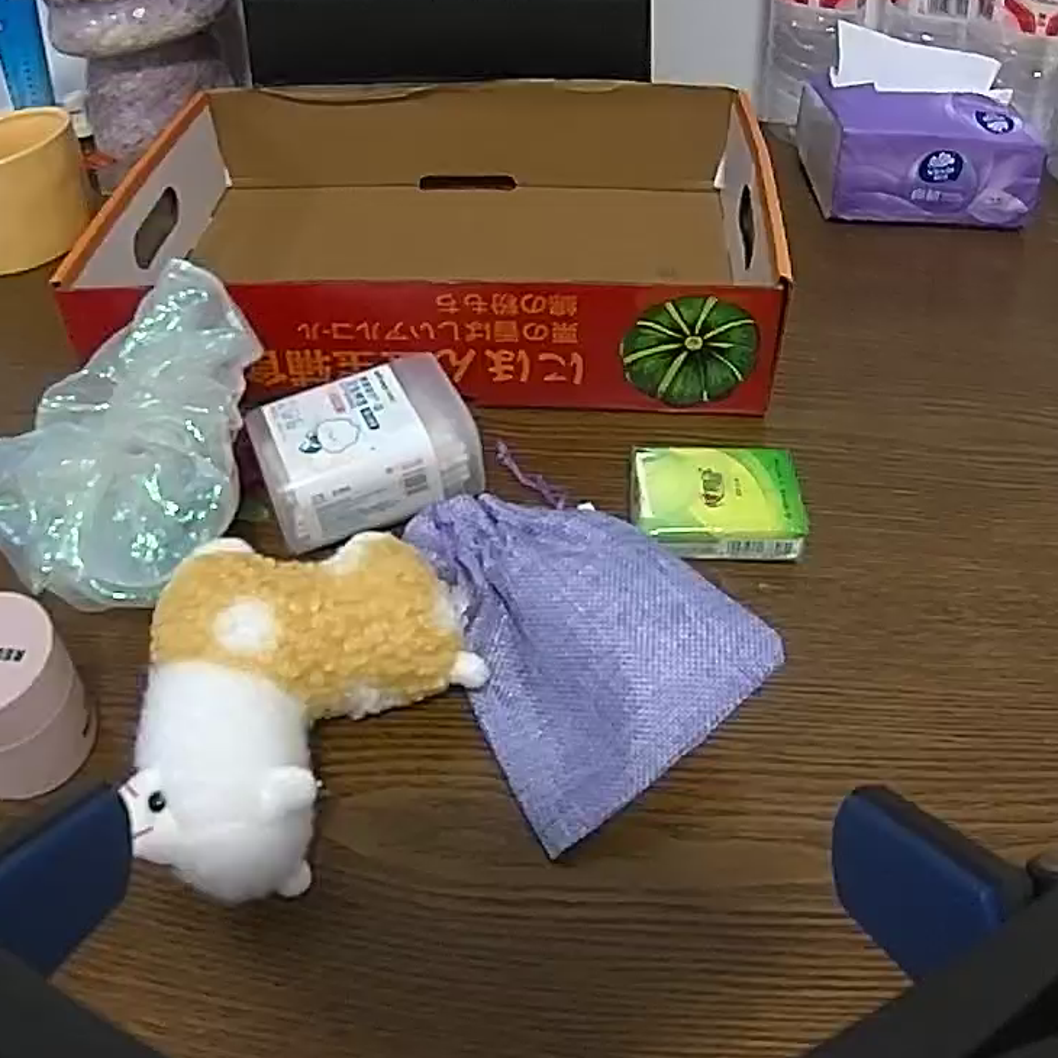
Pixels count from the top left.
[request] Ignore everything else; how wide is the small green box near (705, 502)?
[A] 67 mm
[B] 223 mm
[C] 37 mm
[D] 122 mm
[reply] [A] 67 mm
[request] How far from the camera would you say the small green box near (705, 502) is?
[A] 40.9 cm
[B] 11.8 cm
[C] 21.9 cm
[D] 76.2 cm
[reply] [A] 40.9 cm
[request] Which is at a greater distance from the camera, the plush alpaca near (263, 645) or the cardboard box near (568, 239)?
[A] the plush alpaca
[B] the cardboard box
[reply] [B] the cardboard box
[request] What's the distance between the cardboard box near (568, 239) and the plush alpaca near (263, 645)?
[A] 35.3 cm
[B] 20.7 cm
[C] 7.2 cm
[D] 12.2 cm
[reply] [A] 35.3 cm
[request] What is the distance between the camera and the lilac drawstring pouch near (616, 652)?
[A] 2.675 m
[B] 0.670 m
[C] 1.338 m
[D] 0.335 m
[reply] [D] 0.335 m
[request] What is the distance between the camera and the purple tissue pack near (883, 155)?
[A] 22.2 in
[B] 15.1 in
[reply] [A] 22.2 in
